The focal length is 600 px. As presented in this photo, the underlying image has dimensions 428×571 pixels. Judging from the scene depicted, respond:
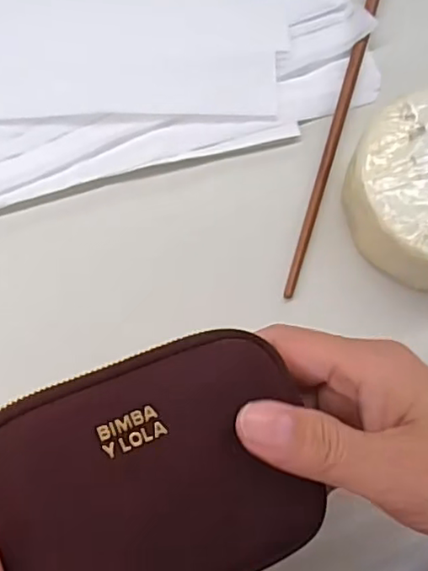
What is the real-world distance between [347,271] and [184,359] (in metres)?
0.14

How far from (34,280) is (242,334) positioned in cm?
16.5

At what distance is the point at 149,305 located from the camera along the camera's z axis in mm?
329

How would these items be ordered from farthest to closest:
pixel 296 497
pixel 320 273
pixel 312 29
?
pixel 312 29 → pixel 320 273 → pixel 296 497

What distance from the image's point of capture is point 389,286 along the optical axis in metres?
0.31

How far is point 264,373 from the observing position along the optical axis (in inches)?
8.16

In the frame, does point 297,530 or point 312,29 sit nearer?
point 297,530

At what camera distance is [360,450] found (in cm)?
19.0

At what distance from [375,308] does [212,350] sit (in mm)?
132

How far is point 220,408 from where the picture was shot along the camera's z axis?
20.0 cm

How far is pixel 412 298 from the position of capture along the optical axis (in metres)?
0.31

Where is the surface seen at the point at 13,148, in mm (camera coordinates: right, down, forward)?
(-107, -72, 327)

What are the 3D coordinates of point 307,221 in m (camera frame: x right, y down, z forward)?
(0.049, -0.034, 0.325)

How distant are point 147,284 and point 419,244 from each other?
0.14 meters

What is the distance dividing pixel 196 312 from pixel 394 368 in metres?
0.14

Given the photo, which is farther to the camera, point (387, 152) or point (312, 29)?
point (312, 29)

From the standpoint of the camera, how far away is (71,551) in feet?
0.62

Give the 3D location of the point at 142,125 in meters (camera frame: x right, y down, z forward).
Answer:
(-0.039, -0.086, 0.335)

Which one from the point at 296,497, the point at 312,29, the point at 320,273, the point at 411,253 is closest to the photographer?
the point at 296,497

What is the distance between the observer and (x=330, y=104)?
1.141 feet

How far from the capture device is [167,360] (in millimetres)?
205

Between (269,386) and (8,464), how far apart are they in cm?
9.1
